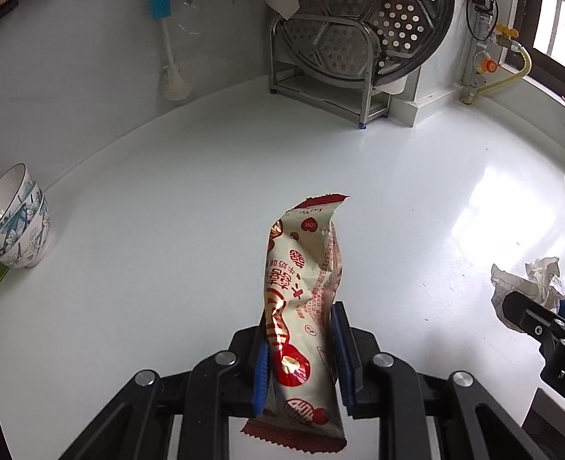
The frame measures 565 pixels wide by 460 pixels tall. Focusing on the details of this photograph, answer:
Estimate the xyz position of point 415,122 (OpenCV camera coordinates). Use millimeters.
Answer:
(223, -186, 387)

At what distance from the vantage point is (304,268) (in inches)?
4.51

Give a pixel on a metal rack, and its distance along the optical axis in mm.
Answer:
(368, 84), 321 mm

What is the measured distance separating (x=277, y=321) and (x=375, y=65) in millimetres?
360

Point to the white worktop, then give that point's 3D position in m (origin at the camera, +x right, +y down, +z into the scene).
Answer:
(152, 255), at (-0.130, 0.024, 0.244)

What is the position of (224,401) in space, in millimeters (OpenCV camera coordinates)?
(-17, 48, 63)

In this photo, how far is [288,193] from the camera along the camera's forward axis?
0.289 m

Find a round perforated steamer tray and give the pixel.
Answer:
(374,11)

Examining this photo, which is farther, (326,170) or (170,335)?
(326,170)

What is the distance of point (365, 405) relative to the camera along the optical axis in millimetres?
60

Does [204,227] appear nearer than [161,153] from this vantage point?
Yes

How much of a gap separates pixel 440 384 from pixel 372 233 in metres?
0.194

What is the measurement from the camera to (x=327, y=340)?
96 mm

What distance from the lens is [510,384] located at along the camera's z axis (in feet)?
0.440

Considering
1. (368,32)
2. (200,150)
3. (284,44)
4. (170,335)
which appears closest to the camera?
(170,335)

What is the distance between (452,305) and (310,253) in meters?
0.162

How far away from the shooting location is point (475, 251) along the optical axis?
0.739 ft

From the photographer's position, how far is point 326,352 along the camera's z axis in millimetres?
92

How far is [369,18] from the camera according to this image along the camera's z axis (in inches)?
10.57

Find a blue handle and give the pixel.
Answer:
(161,6)

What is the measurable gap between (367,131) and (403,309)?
11.15 inches
